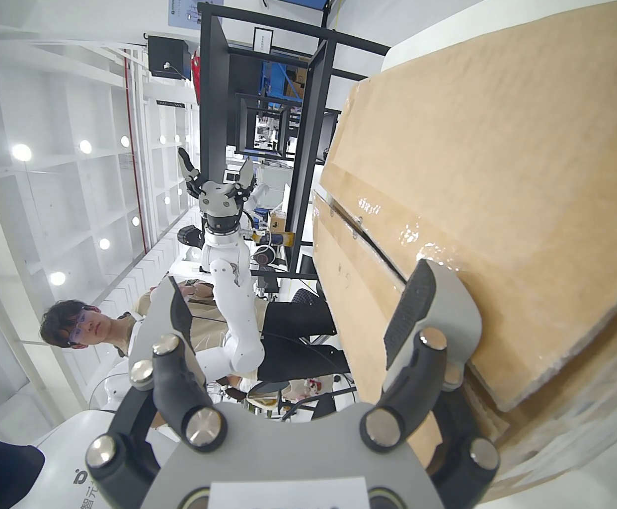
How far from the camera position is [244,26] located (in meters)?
2.620

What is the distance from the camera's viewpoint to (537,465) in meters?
0.101

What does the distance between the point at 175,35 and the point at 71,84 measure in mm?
1853

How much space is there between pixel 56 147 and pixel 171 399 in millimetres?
4722

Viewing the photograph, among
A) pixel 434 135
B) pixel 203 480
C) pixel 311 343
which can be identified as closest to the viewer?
pixel 203 480

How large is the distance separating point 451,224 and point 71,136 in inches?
194.82

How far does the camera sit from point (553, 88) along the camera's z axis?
0.239 ft

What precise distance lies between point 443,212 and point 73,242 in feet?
16.311

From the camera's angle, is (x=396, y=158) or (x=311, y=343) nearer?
(x=396, y=158)

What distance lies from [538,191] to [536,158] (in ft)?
0.040

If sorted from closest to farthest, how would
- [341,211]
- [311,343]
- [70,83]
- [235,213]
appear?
[341,211], [235,213], [311,343], [70,83]

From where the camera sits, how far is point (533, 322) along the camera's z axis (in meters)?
0.072

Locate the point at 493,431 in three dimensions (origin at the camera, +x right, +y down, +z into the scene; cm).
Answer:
(6.2, 6.0, 7.7)

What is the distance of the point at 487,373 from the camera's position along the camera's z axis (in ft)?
0.260

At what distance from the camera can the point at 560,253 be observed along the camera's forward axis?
68 mm

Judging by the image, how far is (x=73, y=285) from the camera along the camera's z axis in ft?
11.800

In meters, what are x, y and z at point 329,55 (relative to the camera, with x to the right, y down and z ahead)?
(0.058, -0.566, 0.656)

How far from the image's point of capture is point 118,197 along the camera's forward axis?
4352mm

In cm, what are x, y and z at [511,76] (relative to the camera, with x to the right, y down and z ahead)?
(8.2, -7.1, 8.8)

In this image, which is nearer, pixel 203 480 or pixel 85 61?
pixel 203 480

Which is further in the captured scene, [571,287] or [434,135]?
[434,135]

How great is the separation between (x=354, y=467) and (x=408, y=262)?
9.8 centimetres

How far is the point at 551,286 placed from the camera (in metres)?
0.069
